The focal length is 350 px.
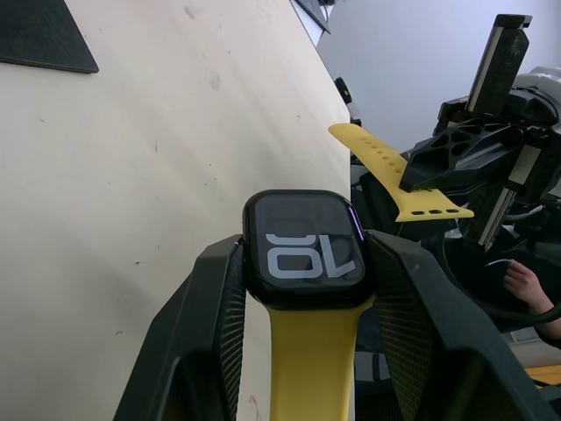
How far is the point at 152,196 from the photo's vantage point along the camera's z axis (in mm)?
154

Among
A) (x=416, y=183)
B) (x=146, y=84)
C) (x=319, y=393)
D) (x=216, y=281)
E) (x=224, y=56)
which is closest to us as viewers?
(x=216, y=281)

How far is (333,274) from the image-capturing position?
0.088 metres

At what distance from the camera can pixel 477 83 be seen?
0.535ft

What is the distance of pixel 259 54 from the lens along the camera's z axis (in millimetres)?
341

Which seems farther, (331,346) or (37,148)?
(37,148)

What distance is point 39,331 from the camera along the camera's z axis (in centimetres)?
9.8

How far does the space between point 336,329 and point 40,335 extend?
0.083 m

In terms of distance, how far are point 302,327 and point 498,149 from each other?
0.135 metres

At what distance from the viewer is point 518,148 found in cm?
16.2

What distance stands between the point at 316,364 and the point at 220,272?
0.039 metres

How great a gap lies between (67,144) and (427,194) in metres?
0.143

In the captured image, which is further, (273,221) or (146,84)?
(146,84)

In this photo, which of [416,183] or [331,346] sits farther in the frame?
[416,183]

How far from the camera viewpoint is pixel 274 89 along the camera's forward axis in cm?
34.5

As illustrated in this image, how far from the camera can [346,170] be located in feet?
1.541

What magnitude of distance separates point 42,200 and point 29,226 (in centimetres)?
1.0

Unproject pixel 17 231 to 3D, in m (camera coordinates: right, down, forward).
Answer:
(-0.077, 0.006, 0.102)

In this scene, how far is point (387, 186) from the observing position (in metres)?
0.155

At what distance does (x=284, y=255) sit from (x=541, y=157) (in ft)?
0.489

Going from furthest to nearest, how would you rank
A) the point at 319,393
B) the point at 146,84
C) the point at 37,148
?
the point at 146,84, the point at 37,148, the point at 319,393

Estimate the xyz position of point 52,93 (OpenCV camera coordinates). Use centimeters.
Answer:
(-8.5, -4.5, 12.9)

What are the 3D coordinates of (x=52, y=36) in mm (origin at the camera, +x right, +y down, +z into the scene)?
(-90, -70, 137)
